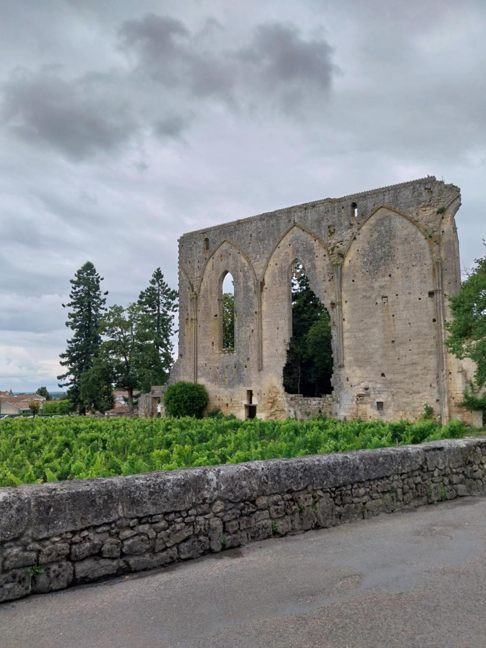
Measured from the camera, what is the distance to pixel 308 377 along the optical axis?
34.2 metres

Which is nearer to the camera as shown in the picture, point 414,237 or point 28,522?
point 28,522

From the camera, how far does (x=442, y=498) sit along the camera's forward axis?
6.96 metres

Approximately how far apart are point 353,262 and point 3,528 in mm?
20457

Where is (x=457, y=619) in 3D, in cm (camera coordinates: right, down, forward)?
(138, 189, 334)

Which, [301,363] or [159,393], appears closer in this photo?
[159,393]

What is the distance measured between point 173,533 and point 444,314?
1784 cm

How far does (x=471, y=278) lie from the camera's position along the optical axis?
16125 mm

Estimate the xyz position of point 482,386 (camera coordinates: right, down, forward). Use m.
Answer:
(8.59, 2.23, 18.70)

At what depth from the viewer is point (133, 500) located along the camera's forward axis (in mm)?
4328

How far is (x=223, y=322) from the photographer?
32375mm

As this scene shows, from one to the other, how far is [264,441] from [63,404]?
39405 mm

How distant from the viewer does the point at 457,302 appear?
54.2 ft

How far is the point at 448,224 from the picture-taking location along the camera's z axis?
67.4ft

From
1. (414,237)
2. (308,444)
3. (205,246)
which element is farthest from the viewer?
(205,246)

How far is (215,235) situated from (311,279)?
651 centimetres

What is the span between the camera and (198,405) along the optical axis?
86.0ft

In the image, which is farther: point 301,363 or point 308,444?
point 301,363

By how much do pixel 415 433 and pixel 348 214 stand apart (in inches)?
550

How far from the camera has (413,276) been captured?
21.0 meters

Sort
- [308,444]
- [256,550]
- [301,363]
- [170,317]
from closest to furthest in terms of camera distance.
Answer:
[256,550], [308,444], [301,363], [170,317]

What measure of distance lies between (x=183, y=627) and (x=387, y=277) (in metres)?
19.9

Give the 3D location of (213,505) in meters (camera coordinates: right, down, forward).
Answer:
(-0.27, 1.68, 4.82)
